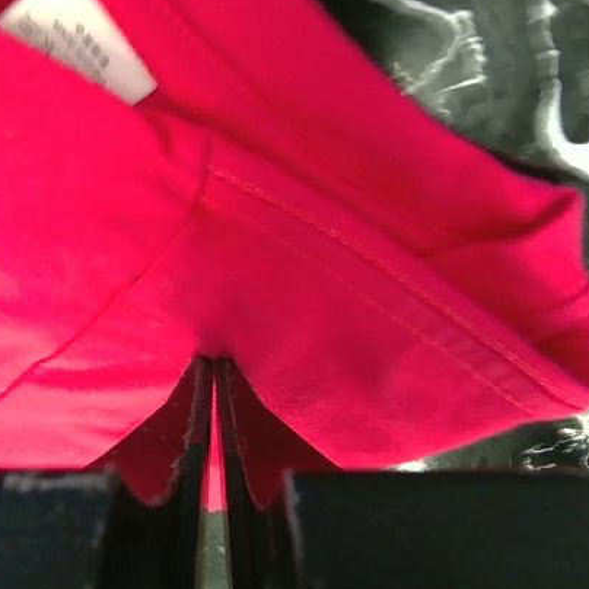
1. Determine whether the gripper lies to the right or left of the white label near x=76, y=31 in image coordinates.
right
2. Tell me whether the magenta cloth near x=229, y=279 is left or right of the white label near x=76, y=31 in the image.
right
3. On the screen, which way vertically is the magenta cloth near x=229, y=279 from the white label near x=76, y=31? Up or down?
down
